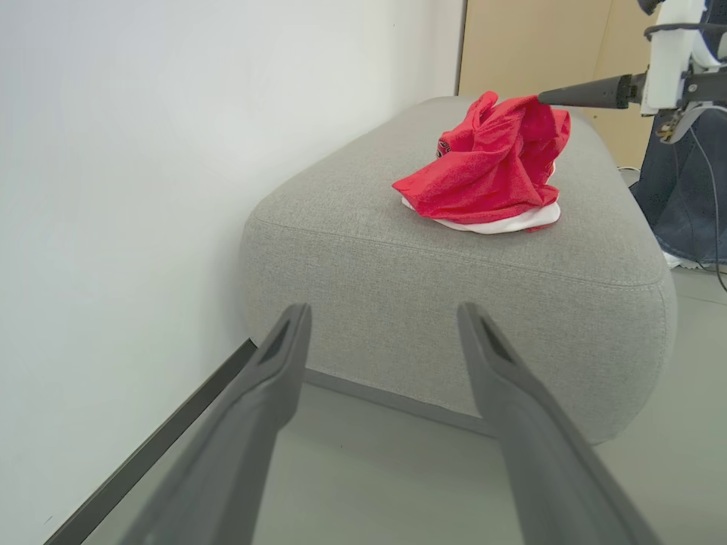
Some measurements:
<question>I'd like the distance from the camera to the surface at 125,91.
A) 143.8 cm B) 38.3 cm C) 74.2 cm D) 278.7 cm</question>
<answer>B)</answer>
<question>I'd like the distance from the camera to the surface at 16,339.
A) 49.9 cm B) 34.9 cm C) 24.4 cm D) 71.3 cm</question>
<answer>B)</answer>
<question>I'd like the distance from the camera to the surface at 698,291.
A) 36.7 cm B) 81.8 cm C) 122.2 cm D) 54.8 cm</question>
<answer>B)</answer>
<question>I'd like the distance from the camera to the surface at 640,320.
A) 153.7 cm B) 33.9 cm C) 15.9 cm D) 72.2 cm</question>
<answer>B)</answer>
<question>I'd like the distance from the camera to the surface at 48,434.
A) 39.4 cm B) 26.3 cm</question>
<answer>A)</answer>
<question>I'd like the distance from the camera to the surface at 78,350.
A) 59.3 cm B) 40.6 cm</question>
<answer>B)</answer>
